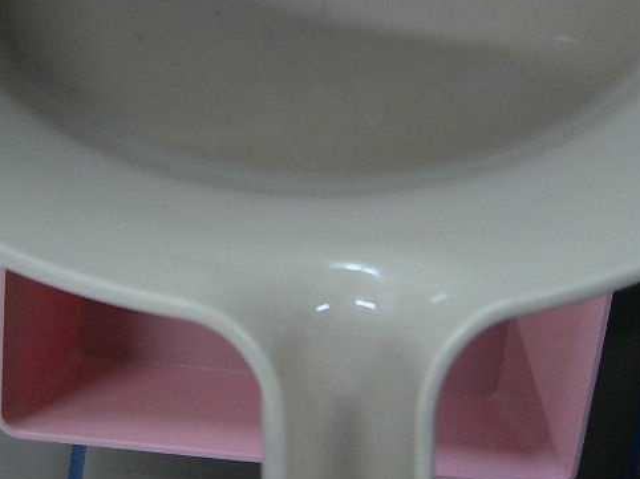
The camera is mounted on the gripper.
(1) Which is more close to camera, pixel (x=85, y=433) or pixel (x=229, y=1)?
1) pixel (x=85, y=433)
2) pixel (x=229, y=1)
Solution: 2)
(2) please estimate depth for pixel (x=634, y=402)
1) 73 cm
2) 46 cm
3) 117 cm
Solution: 2)
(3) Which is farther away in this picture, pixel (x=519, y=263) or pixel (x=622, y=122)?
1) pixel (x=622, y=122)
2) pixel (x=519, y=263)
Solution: 1)
